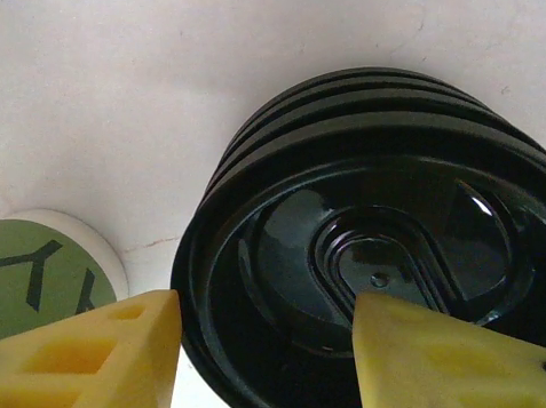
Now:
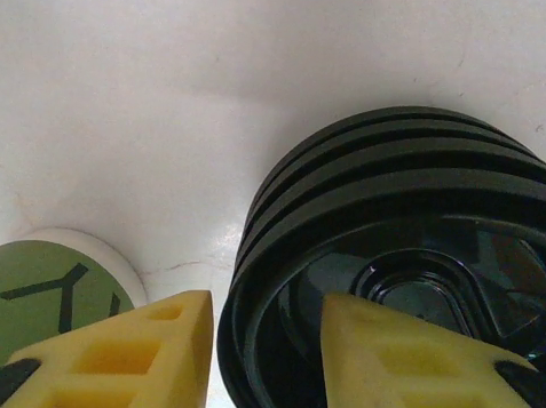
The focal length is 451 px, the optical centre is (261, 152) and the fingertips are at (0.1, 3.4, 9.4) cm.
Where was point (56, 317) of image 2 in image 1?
[25, 291]
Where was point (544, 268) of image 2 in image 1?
[503, 229]
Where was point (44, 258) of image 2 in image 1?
[18, 235]
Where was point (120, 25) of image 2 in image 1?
[84, 3]
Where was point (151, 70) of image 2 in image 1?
[116, 48]
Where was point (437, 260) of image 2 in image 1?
[395, 218]
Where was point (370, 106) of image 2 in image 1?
[332, 69]
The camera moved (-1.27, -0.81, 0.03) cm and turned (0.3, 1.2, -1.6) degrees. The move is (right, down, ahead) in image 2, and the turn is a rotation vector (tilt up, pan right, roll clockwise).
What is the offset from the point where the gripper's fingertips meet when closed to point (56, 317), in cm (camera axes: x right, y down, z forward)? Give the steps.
Same point in image 1: (25, 291)
Lens distortion: small
With the camera's turn undone = (25, 291) rotated by (-0.3, -1.2, 1.6) degrees = (9, 288)
Shift in x = 9 − 56 = -47 px
Pixels from centre = 9 − 261 = -252 px
Depth = (focal length × move right − pixels from centre × move ahead) ÷ shift = (451 × (-1.27) − (-252) × 0.03) ÷ (-47) = (-572.77 − (-7.56)) ÷ (-47) = -565.21 ÷ (-47) = 12.0 cm
Right of the camera = (x − centre x) × depth ÷ focal length = (56 − 261) × 12.0 ÷ 451 = -5.5 cm
Down from the camera = (y − centre y) × depth ÷ focal length = (317 − 152) × 12.0 ÷ 451 = 4.4 cm
From the fingertips = (right, down, depth) − fingertips = (-5.5, 4.4, 12.0) − (0.1, 3.4, 9.4) = (-5.6, 1.0, 2.6) cm
Would closing now pinch that exact spot? no
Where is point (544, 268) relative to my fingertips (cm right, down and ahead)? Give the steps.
Same point in image 1: (503, 229)
Lens distortion: small
With the camera's turn undone = (503, 229) rotated by (-0.3, -1.2, 1.6) degrees = (489, 237)
Shift in x = 489 − 544 = -55 px
Pixels from centre = 489 − 261 = 228 px
Depth = (focal length × move right − pixels from centre × move ahead) ÷ shift = (451 × (-1.27) − 228 × 0.03) ÷ (-55) = (-572.77 − 6.84) ÷ (-55) = -579.61 ÷ (-55) = 10.5 cm
Right of the camera = (x − centre x) × depth ÷ focal length = (544 − 261) × 10.5 ÷ 451 = 6.6 cm
Down from the camera = (y − centre y) × depth ÷ focal length = (268 − 152) × 10.5 ÷ 451 = 2.7 cm
From the fingertips = (right, down, depth) − fingertips = (6.6, 2.7, 10.5) − (0.1, 3.4, 9.4) = (6.5, -0.7, 1.1) cm
Would closing now pinch that exact spot? no
